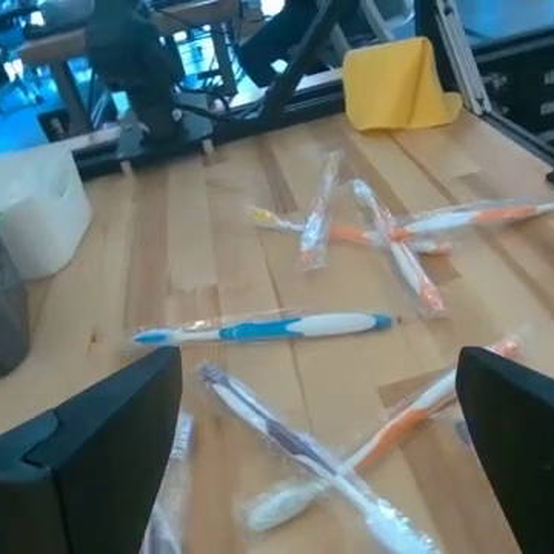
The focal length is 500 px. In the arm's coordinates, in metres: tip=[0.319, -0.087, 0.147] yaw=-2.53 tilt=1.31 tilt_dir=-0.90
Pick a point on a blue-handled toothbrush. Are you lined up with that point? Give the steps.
Blue-handled toothbrush: at (265, 327)
Where the gripper would land if it went straight down: below the picture
Gap right in the picture ≈ -0.054 m
Gap up in the picture ≈ 0.191 m
Picture right, in the arm's axes = (cos(yaw), sin(yaw)) = (cos(-2.53), sin(-2.53)) = (-0.819, -0.574)
Picture up, in the arm's axes = (-sin(yaw), cos(yaw)) = (0.574, -0.819)
Move = gap right * picture right + gap up * picture up = -0.054 * (-0.819, -0.574) + 0.191 * (0.574, -0.819) = (0.154, -0.125) m
New position = tip + move = (0.319, -0.087) + (0.154, -0.125) = (0.473, -0.212) m
Distance to move = sqrt(0.154^2 + (-0.125)^2) = 0.198 m
Lined up (within 0.02 m)? 0.198 >= 0.02, so no
